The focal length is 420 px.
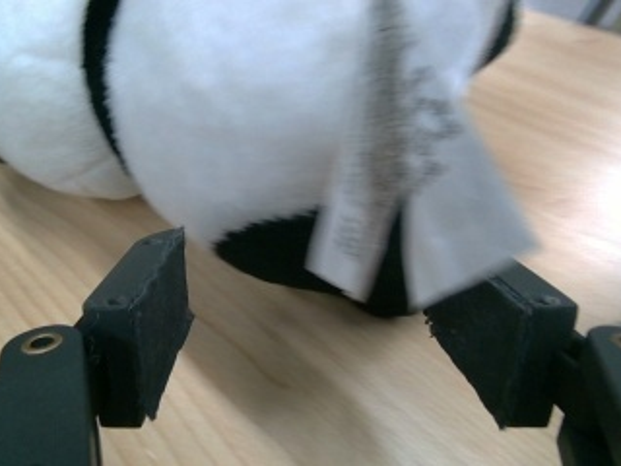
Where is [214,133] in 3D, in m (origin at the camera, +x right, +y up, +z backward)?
(-0.025, 0.026, -0.108)

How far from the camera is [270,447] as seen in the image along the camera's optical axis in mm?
140

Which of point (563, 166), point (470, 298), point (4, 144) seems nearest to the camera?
point (470, 298)

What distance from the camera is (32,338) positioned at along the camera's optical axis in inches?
2.44

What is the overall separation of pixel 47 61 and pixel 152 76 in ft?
0.202

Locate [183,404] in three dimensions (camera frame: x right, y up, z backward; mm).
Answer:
(-46, -62, -147)

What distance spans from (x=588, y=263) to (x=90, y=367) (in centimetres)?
20.3

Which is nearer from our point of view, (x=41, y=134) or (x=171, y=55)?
(x=171, y=55)

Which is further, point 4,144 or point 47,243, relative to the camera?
point 47,243

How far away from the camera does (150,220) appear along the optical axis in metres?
0.199

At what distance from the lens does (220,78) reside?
0.101m

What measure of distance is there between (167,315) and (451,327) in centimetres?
5.9

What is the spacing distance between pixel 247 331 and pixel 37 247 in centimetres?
10.9

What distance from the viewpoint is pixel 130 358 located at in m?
0.067

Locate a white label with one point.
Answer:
(404, 195)

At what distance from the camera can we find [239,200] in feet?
0.378

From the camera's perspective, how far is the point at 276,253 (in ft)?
0.408

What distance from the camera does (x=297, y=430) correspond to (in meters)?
0.144
